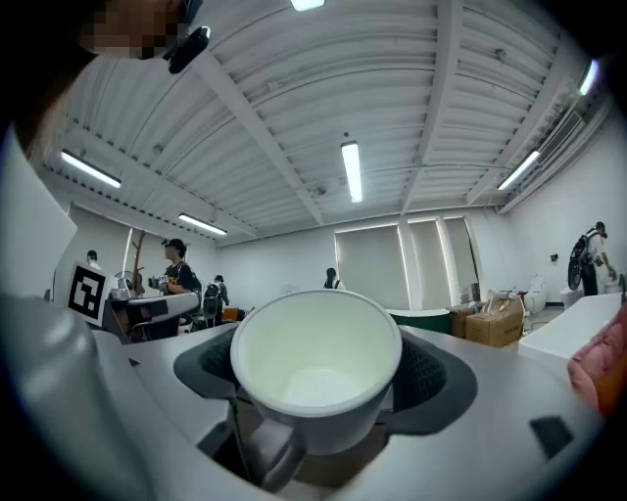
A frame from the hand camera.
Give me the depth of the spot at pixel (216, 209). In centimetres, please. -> I'd say 302.0 centimetres.
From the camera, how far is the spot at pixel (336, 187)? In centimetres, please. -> I'd say 276.4 centimetres.
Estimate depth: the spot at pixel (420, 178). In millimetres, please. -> 2130 millimetres, roughly.
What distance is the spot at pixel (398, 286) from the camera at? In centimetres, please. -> I'd estimate 329.7 centimetres.
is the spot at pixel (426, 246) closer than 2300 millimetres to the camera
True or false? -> false
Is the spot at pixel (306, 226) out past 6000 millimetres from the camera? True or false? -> false
